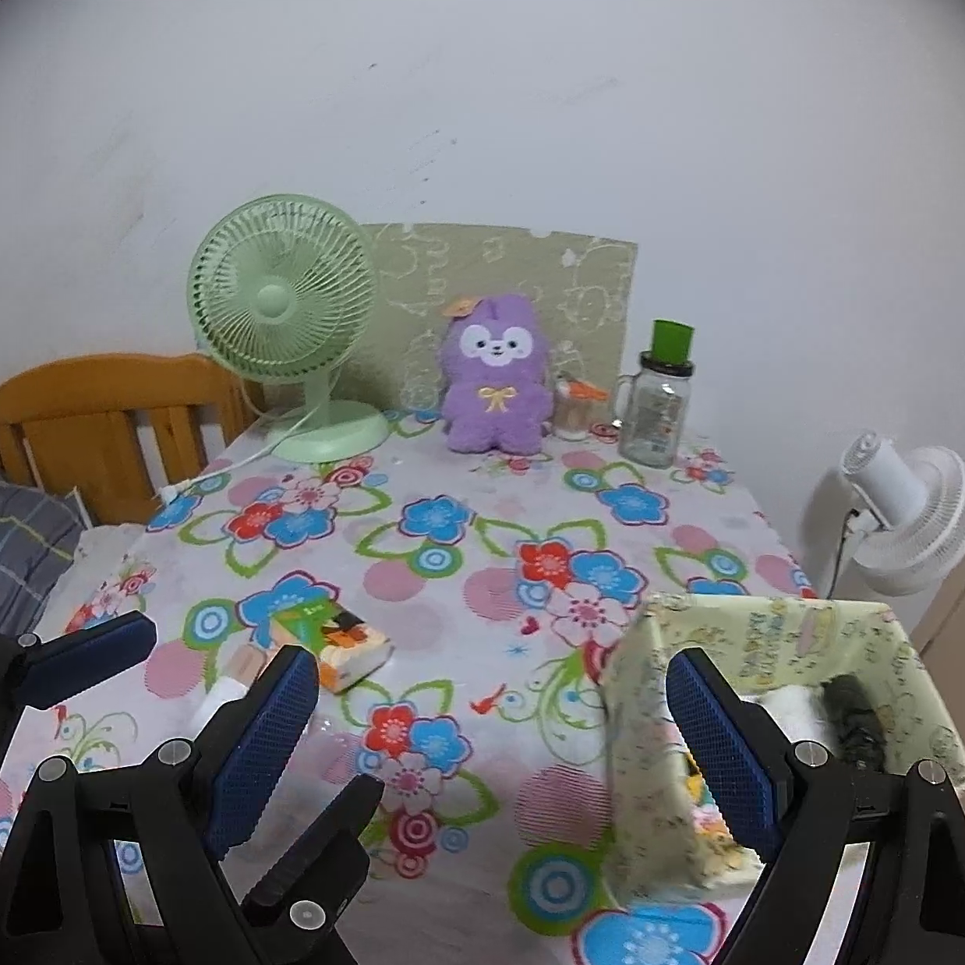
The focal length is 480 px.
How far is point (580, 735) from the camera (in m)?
0.29
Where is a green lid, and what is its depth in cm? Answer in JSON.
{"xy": [670, 338], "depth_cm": 52.4}
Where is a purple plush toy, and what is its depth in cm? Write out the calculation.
Position in the image: (496, 404)
Edges: (446, 377), (545, 373)
Apparent size = sqrt((545 - 446)^2 + (377 - 373)^2) = 99 px
True size: about 12.7 cm
Depth = focal length * true size / apparent size = 480 * 12.7 / 99 = 61.6 cm
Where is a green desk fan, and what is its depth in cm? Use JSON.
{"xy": [281, 281], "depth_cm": 40.2}
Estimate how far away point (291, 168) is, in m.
0.51
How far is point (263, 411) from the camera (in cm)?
70.8
